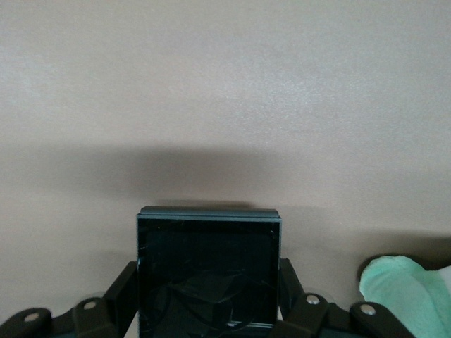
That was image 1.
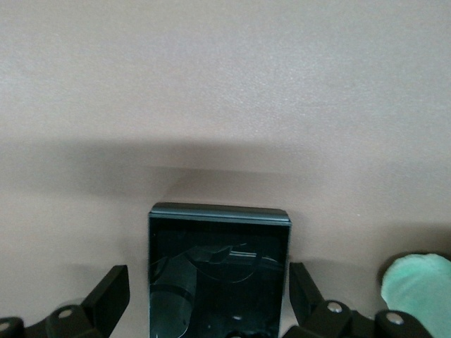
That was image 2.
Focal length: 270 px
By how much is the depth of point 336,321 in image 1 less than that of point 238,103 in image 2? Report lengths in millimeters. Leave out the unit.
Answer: 37
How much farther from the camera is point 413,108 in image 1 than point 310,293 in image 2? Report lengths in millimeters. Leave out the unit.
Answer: 49
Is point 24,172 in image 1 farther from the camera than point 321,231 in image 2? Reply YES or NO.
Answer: YES.
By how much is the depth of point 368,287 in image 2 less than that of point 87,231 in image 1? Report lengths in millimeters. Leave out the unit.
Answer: 31
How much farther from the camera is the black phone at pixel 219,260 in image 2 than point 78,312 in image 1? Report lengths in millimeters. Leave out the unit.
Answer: 33
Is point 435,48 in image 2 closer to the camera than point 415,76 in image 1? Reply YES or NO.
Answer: YES.
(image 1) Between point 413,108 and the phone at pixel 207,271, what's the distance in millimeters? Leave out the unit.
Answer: 155
